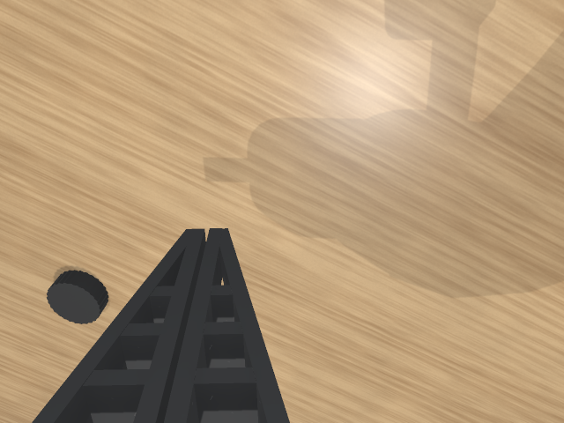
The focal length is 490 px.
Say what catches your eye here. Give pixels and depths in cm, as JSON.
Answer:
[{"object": "cap", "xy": [77, 297], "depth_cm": 28.4}]

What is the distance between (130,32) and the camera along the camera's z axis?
206 mm

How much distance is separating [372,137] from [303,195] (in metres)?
0.044

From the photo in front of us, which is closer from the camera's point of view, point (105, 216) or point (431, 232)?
point (431, 232)

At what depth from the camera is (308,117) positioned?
215 millimetres

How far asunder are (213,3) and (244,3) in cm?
1.3

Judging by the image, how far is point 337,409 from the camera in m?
0.324

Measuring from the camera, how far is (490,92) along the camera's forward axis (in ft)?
0.650

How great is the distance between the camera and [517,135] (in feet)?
0.676

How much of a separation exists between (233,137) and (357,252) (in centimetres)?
8.7

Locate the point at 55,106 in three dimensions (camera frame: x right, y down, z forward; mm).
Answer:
(-107, -50, 231)

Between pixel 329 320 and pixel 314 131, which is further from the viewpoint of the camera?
pixel 329 320

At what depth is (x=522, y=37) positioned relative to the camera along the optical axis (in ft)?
0.608

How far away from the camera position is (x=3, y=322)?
326mm

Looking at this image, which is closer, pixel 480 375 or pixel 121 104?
pixel 121 104

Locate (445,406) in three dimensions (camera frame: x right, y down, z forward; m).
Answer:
(0.103, 0.122, 0.306)

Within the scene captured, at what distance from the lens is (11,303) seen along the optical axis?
0.314 m

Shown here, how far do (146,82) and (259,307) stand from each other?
0.458 feet
